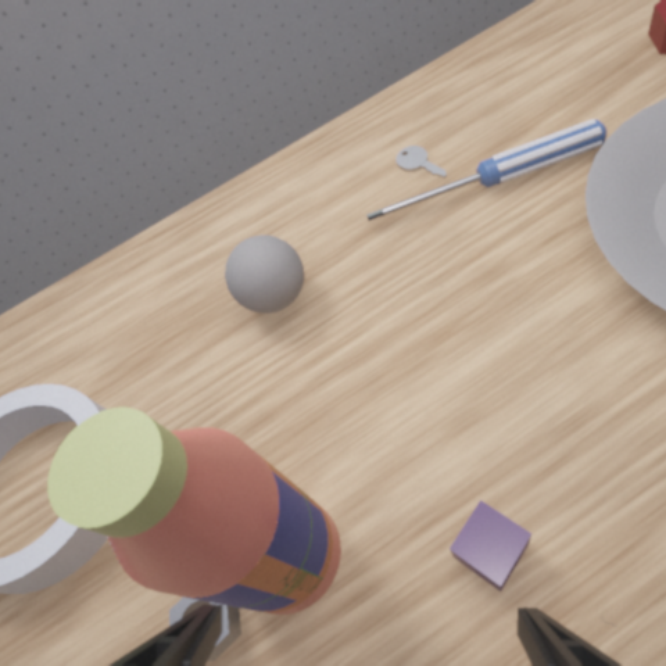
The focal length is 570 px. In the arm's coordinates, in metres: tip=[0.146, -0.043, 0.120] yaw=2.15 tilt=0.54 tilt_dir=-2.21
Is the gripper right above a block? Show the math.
Block: at (490, 545)
Going straight down, the gripper lands at: (434, 638)
Offset right in the image: about 0.025 m
Offset up in the image: about 0.031 m
Image right, in the arm's axes = (cos(yaw), sin(yaw)) = (cos(2.15), sin(2.15)) = (-0.547, 0.837)
Image up, in the arm's axes = (-sin(yaw), cos(yaw)) = (-0.837, -0.547)
Move = offset right * image right + offset up * image up = 0.025 * (-0.547, 0.837) + 0.031 * (-0.837, -0.547) = (-0.040, 0.004) m
New position = tip + move = (0.146, -0.043) + (-0.040, 0.004) = (0.106, -0.039) m
Distance to move = sqrt((-0.040)^2 + 0.004^2) = 0.040 m
Lined up (within 0.02 m)? 0.040 >= 0.02, so no
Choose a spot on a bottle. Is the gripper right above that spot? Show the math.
Bottle: at (194, 512)
Going straight down, the gripper lands at: (434, 638)
Offset right in the image: about -0.052 m
Offset up in the image: about 0.027 m
Image right, in the arm's axes = (cos(yaw), sin(yaw)) = (cos(2.15), sin(2.15)) = (-0.547, 0.837)
Image up, in the arm's axes = (-sin(yaw), cos(yaw)) = (-0.837, -0.547)
Move = offset right * image right + offset up * image up = -0.052 * (-0.547, 0.837) + 0.027 * (-0.837, -0.547) = (0.006, -0.058) m
New position = tip + move = (0.146, -0.043) + (0.006, -0.058) = (0.152, -0.101) m
Distance to move = sqrt(0.006^2 + (-0.058)^2) = 0.058 m
Lined up (within 0.02 m)? 0.058 >= 0.02, so no
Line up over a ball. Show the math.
Ball: at (264, 274)
Going straight down, the gripper lands at: (434, 638)
Offset right in the image: about -0.077 m
Offset up in the image: about 0.163 m
Image right, in the arm's axes = (cos(yaw), sin(yaw)) = (cos(2.15), sin(2.15)) = (-0.547, 0.837)
Image up, in the arm's axes = (-sin(yaw), cos(yaw)) = (-0.837, -0.547)
Move = offset right * image right + offset up * image up = -0.077 * (-0.547, 0.837) + 0.163 * (-0.837, -0.547) = (-0.094, -0.154) m
New position = tip + move = (0.146, -0.043) + (-0.094, -0.154) = (0.052, -0.197) m
Distance to move = sqrt((-0.094)^2 + (-0.154)^2) = 0.180 m
Lined up already (within 0.02 m)? 0.180 >= 0.02, so no
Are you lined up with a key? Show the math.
Key: at (418, 161)
Going straight down, the gripper lands at: (434, 638)
Offset right in the image: about 0.000 m
Offset up in the image: about 0.264 m
Image right, in the arm's axes = (cos(yaw), sin(yaw)) = (cos(2.15), sin(2.15)) = (-0.547, 0.837)
Image up, in the arm's axes = (-sin(yaw), cos(yaw)) = (-0.837, -0.547)
Move = offset right * image right + offset up * image up = 0.000 * (-0.547, 0.837) + 0.264 * (-0.837, -0.547) = (-0.221, -0.144) m
New position = tip + move = (0.146, -0.043) + (-0.221, -0.144) = (-0.075, -0.187) m
Distance to move = sqrt((-0.221)^2 + (-0.144)^2) = 0.264 m
Lined up (within 0.02 m)? 0.264 >= 0.02, so no
